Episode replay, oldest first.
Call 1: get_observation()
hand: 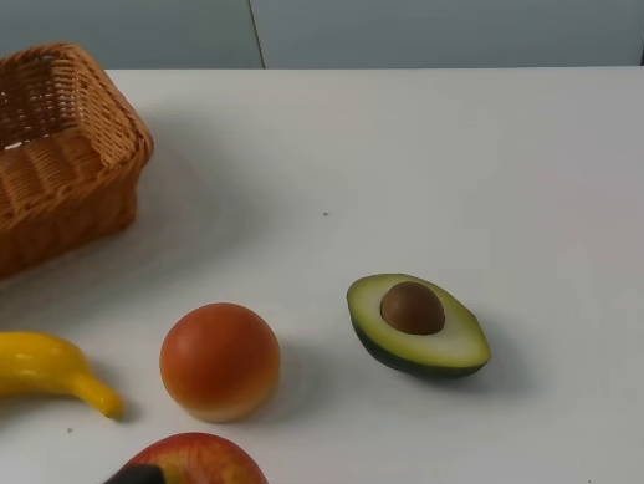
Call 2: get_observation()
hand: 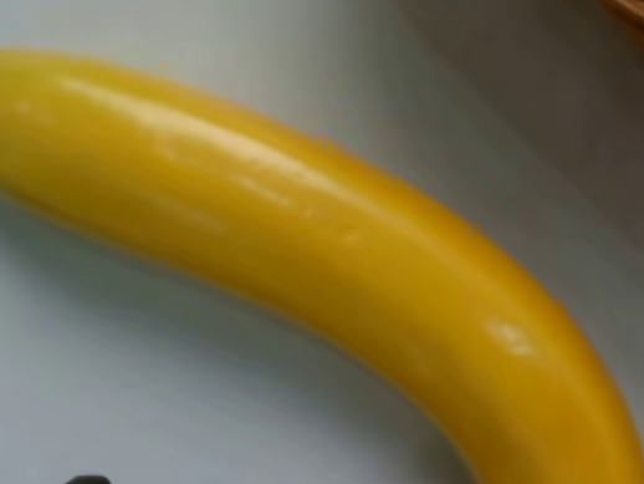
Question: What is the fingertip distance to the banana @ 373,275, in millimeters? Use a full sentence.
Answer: The Euclidean distance from the gripper fingertips to the banana @ 373,275 is 53 mm.

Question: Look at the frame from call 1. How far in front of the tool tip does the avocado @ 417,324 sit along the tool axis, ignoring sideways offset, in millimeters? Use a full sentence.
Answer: Along the gripper's pointing direction, the avocado @ 417,324 lies ahead of the fingertips by 284 mm.

